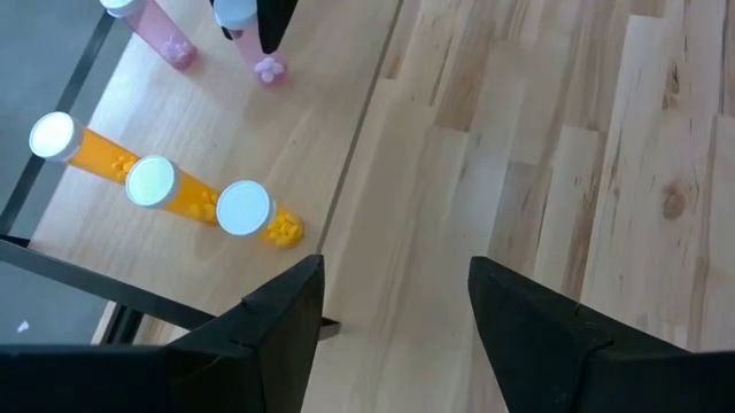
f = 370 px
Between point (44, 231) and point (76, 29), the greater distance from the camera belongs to point (76, 29).
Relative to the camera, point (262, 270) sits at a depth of 23 centimeters.
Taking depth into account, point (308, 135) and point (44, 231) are 20 centimeters apart.
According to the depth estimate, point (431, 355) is 34 centimeters from the camera.
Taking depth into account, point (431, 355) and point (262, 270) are 19 centimeters apart.
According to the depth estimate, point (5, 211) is 140 centimeters from the camera.
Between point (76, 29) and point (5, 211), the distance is 81 centimeters.
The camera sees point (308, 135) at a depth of 25 centimeters.
